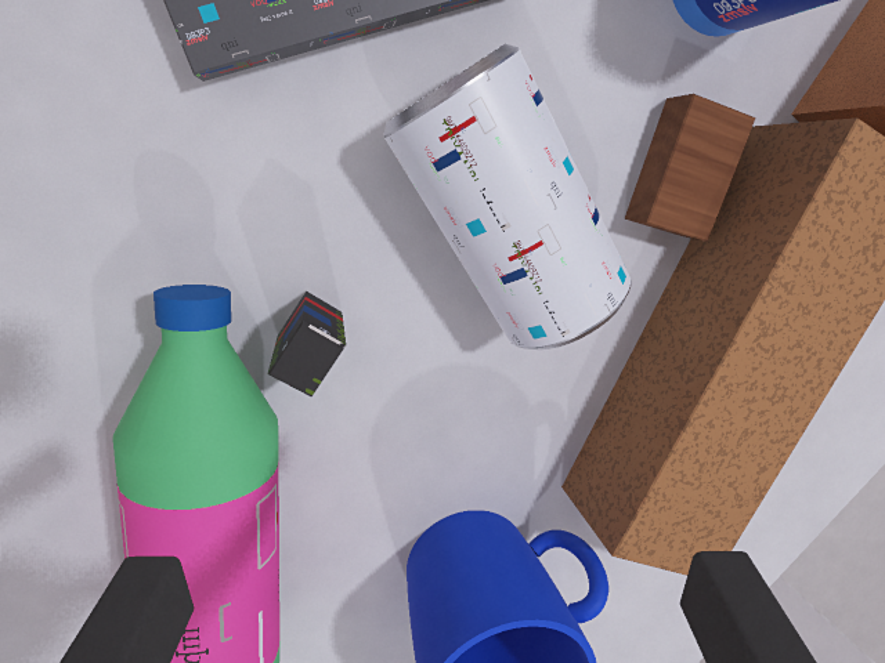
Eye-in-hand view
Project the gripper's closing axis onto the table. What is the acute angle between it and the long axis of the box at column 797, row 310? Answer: about 66 degrees
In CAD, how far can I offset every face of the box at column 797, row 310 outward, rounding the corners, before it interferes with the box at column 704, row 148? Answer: about 0.006 m
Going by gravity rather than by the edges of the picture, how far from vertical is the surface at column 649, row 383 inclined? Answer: about 0 degrees
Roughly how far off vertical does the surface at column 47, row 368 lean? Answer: about 90 degrees
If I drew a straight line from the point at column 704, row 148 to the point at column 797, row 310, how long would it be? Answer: about 0.091 m
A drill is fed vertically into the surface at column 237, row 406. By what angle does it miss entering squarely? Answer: about 54 degrees
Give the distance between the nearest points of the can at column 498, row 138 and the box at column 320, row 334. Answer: about 0.063 m
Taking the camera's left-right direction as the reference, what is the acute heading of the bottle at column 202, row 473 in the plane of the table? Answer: about 85 degrees
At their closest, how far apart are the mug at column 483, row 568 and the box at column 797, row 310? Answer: about 0.009 m
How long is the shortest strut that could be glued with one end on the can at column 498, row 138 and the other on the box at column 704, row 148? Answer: about 0.027 m
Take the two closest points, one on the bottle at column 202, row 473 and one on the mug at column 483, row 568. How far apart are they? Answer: about 0.070 m
